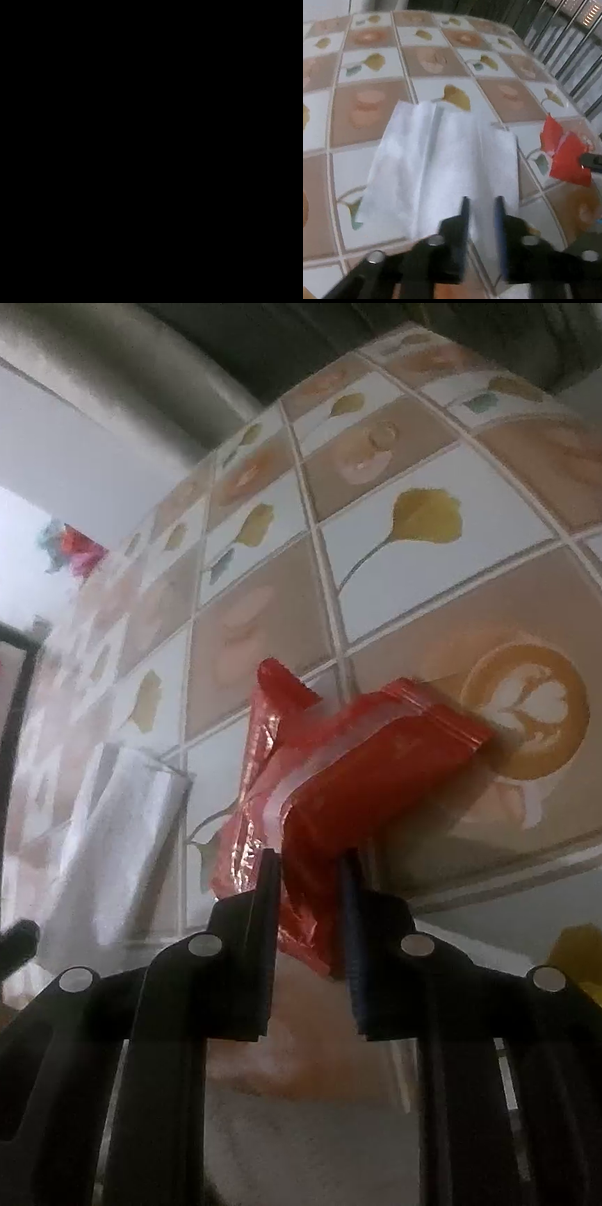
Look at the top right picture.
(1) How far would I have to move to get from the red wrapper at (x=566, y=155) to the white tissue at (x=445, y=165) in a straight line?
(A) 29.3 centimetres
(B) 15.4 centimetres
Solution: B
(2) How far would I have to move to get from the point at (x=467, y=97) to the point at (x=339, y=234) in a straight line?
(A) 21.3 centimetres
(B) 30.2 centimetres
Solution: A
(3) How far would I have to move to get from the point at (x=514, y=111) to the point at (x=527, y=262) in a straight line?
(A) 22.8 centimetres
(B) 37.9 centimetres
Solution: A
